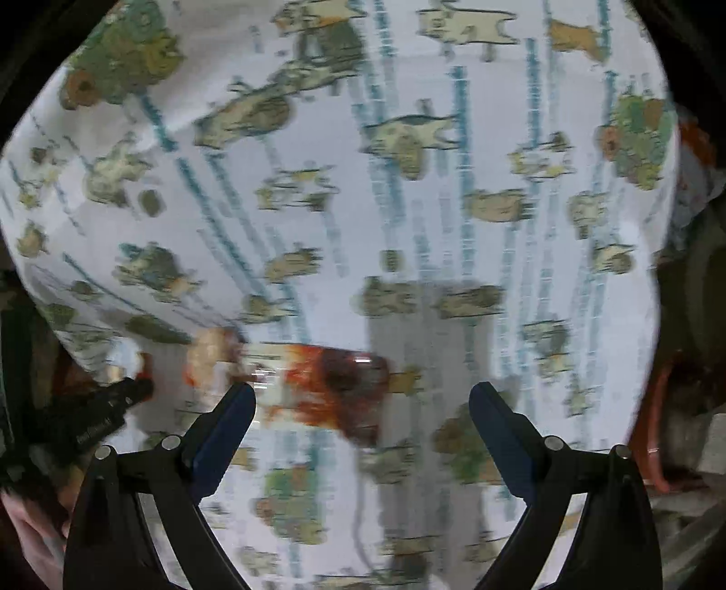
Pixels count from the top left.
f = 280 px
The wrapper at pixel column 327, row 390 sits 21 centimeters from the camera.
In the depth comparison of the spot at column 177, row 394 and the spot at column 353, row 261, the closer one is the spot at column 353, row 261.
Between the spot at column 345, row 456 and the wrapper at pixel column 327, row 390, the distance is 5 centimeters.
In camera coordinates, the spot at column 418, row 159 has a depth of 13 centimeters.
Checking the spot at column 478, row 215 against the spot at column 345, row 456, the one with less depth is the spot at column 478, row 215.
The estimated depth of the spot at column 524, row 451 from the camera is 6 centimeters.
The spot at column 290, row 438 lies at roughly 20 centimeters from the camera.
